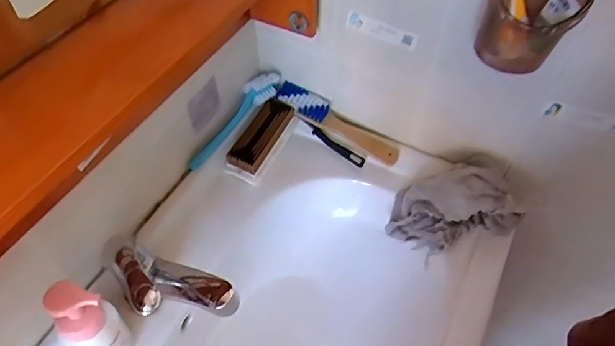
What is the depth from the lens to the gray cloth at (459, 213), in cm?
68.7
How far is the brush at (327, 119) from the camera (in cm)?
77.8
